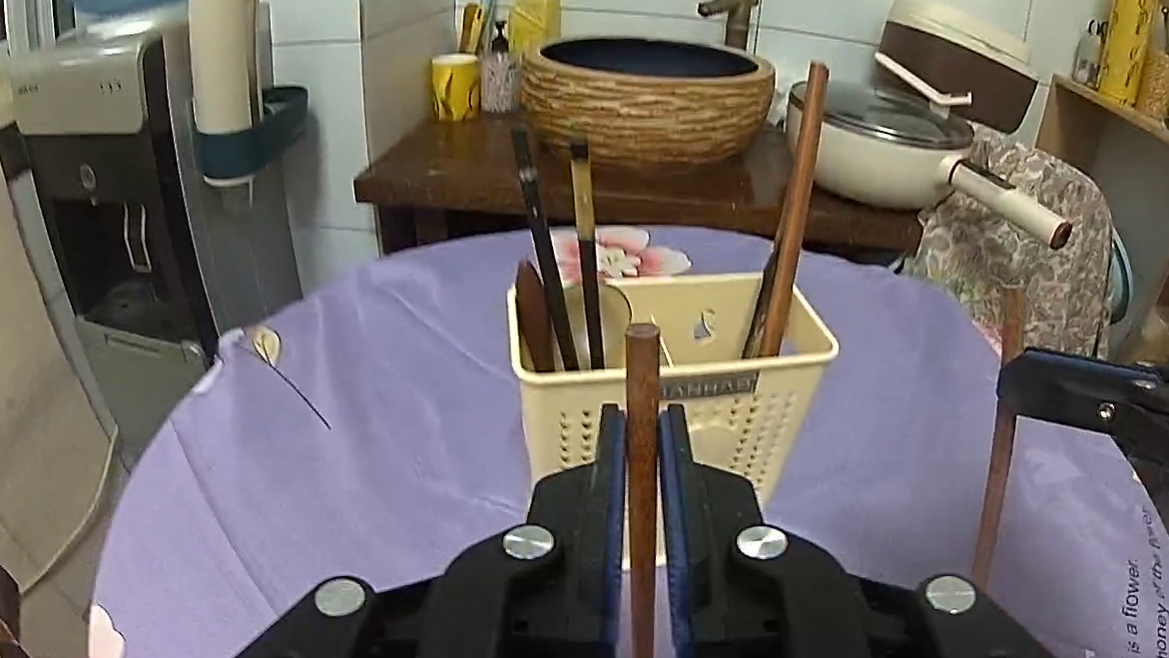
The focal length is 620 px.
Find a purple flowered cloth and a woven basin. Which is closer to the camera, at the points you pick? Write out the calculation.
Purple flowered cloth: at (369, 453), depth ≈ 36.7 cm
Woven basin: at (647, 102), depth ≈ 74.6 cm
Depths: 36.7 < 74.6
Answer: purple flowered cloth
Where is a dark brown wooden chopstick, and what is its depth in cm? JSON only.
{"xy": [641, 335], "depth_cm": 13.7}
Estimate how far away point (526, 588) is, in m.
0.073
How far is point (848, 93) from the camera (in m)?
0.857
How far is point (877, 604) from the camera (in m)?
0.072
